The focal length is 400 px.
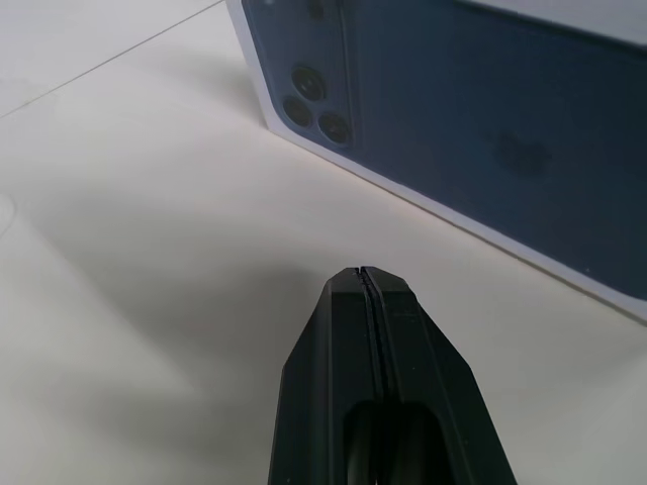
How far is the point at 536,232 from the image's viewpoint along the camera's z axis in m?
0.121

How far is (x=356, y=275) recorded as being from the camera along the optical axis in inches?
3.32

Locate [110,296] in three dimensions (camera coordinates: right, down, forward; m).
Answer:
(-0.073, 0.018, 0.136)

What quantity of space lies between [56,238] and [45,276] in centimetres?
1.7

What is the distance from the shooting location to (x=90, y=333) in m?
0.128

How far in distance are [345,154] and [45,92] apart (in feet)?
0.562

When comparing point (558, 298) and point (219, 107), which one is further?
point (219, 107)

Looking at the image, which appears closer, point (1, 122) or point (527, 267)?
point (527, 267)

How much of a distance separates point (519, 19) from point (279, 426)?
8.8 cm

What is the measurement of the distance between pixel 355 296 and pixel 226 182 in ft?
0.355

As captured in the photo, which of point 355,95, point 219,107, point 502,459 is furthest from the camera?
point 219,107

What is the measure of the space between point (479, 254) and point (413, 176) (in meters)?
0.035

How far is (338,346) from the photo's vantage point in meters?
0.065

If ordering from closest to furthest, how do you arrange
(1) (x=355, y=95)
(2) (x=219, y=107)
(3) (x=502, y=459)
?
(3) (x=502, y=459), (1) (x=355, y=95), (2) (x=219, y=107)

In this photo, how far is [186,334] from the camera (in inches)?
4.97

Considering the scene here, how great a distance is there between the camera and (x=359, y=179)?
16.1cm

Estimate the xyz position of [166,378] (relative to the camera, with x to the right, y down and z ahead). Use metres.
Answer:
(-0.047, 0.040, 0.118)

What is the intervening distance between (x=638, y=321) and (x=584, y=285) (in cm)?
1.9

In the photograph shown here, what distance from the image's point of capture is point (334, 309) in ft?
0.228

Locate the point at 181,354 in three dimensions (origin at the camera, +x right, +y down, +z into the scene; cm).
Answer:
(-4.4, 3.4, 12.3)

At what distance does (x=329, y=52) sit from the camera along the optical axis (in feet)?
0.385

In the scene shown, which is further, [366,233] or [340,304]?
[366,233]

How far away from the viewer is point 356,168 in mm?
161
